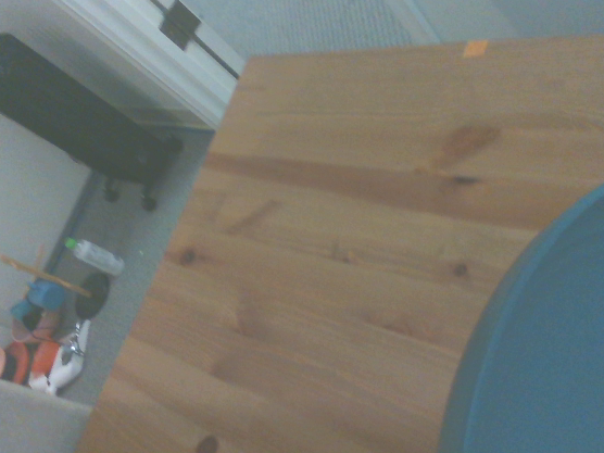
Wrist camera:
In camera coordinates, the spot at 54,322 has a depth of 2.27 m.
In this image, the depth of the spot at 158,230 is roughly 2.17 m.
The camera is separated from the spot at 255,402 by 0.59 m.
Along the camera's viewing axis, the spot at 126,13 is 1.78 m out.
